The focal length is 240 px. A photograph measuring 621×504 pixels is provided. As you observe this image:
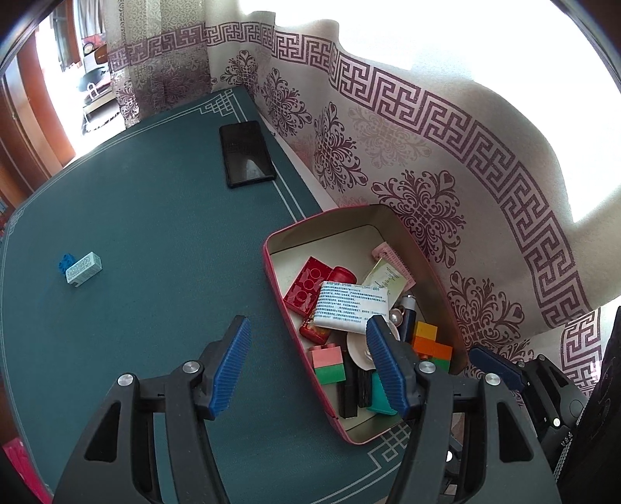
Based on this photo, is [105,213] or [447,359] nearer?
[447,359]

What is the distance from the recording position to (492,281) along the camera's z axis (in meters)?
0.183

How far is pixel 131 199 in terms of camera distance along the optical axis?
1.005 feet

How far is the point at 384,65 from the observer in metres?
0.154

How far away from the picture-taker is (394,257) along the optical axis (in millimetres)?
296

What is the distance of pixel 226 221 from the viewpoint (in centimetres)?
31.4

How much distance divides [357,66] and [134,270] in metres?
0.361

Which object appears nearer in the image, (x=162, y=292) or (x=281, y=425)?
(x=281, y=425)

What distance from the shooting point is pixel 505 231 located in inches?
6.36

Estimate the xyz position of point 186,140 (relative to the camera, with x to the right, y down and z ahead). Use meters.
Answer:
(-0.230, -0.225, 0.372)

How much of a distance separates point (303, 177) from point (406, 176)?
178mm

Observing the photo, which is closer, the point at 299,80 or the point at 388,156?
the point at 388,156

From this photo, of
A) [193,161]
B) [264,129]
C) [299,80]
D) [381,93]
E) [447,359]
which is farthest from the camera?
[264,129]

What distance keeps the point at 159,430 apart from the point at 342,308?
10.51 inches

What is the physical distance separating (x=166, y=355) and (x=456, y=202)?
0.371 metres

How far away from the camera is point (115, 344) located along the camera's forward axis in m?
0.220

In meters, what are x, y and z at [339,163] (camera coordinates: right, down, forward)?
(0.042, -0.126, 0.293)

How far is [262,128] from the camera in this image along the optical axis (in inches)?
15.89

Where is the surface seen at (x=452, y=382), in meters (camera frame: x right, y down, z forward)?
(0.049, 0.042, 0.061)

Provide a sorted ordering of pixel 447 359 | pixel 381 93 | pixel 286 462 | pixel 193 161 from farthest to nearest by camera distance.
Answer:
1. pixel 193 161
2. pixel 447 359
3. pixel 286 462
4. pixel 381 93

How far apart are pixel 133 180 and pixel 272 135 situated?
0.890ft

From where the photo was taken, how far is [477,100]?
5.06 inches

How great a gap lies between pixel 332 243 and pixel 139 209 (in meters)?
0.304
